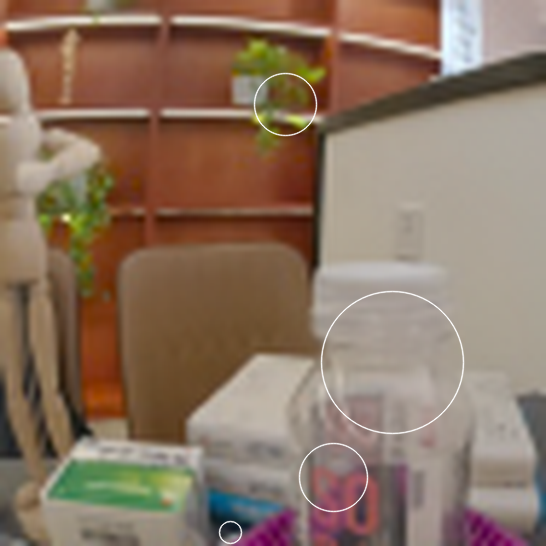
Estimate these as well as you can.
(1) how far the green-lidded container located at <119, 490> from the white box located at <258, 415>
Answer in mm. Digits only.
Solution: 122
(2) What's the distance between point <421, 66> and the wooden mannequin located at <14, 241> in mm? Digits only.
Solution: 2675
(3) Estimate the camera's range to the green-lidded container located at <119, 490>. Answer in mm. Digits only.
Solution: 250
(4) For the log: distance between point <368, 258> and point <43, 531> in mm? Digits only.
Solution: 833
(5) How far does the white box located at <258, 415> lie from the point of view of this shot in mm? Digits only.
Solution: 344
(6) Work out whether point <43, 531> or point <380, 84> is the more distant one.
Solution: point <380, 84>
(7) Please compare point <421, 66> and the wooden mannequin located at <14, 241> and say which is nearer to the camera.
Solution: wooden mannequin located at <14, 241>
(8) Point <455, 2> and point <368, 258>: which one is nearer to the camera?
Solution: point <455, 2>
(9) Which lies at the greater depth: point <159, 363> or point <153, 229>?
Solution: point <153, 229>
